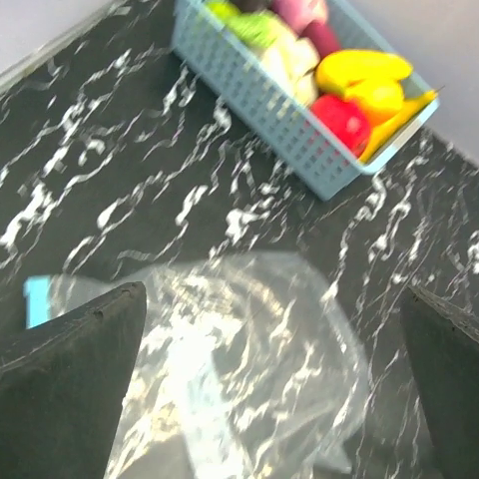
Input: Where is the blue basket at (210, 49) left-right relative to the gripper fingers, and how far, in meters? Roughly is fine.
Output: Maybe 0.07 meters left.
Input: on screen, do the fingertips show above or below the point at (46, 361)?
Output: The fingertips appear above the point at (46, 361) in the picture.
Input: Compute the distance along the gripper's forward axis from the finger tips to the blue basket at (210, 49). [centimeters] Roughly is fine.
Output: About 39 centimeters.
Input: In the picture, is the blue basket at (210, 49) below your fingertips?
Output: No.
